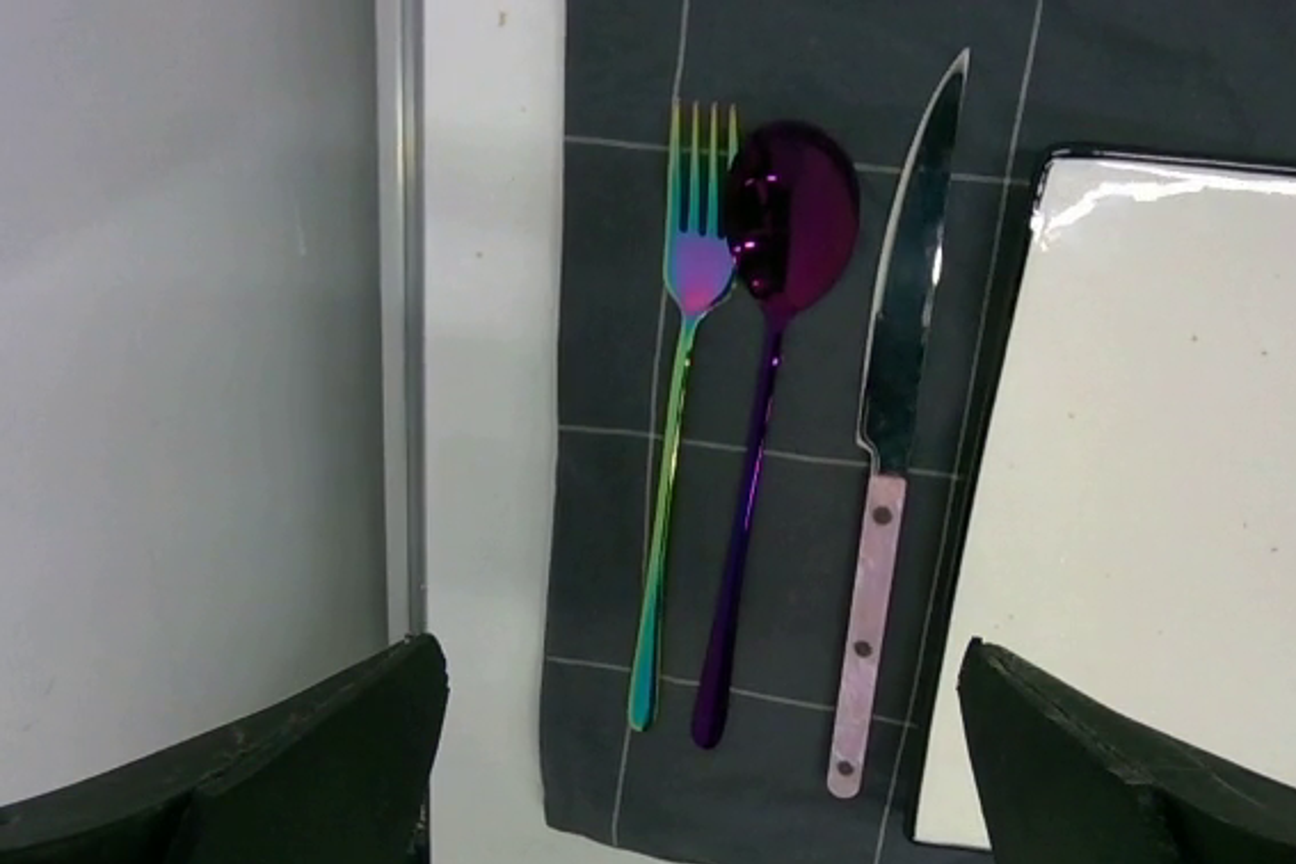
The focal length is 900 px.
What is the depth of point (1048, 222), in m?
0.24
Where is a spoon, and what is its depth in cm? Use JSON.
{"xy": [789, 218], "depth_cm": 24.5}
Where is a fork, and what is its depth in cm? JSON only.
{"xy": [698, 257], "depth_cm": 27.7}
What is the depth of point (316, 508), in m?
0.42
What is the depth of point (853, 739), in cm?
31.0
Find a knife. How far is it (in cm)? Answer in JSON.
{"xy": [906, 280], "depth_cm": 26.5}
